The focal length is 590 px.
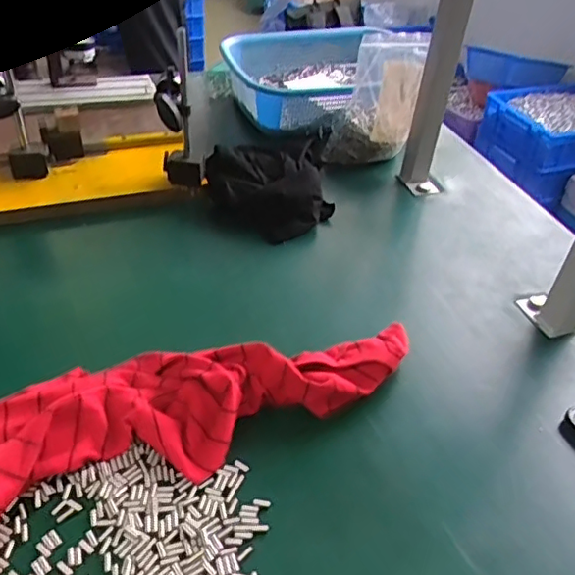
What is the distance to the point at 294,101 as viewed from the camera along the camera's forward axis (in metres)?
0.866

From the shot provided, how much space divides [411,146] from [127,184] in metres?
0.380

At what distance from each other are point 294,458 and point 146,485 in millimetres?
122

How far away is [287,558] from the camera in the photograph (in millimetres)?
438

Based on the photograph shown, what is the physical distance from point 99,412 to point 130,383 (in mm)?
41

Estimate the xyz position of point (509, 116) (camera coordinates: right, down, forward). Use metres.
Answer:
(0.561, -0.433, 1.503)

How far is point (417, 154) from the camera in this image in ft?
2.621

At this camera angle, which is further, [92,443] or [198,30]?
[198,30]

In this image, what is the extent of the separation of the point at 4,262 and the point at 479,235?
585mm

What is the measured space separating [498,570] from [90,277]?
1.776ft

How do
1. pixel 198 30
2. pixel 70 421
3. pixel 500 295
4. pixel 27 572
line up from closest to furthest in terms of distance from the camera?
pixel 27 572 → pixel 70 421 → pixel 500 295 → pixel 198 30

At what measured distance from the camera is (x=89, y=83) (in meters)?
0.950

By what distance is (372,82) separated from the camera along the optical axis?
0.777m

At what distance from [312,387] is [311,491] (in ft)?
0.279

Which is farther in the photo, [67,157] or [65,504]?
[67,157]

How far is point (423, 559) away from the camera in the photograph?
44.4 cm

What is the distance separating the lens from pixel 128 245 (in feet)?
2.411

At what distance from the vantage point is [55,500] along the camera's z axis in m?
0.458

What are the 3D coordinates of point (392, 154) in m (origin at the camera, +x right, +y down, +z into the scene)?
(0.149, -0.188, 0.841)

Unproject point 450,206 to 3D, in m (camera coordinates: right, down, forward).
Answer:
(0.224, -0.111, 0.815)

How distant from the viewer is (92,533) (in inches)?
17.32

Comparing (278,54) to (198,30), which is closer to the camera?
(278,54)

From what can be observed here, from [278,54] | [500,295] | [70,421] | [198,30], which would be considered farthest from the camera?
[198,30]
